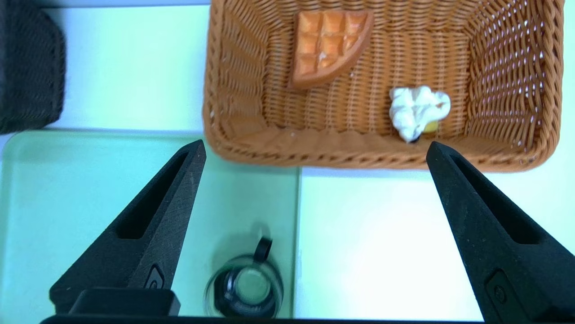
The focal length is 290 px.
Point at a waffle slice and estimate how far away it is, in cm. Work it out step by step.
Location: (328, 45)
Edges: (295, 46), (361, 52)
Size in the image = √((361 − 295)² + (52 − 46)²) = 66 px
Real size ≈ 6.7 cm
Distance from the camera = focal length × real size ÷ size in the image = 290 × 6.7 ÷ 66 = 29.4 cm
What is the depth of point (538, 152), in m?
0.228
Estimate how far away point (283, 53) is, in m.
0.334
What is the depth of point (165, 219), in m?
0.081
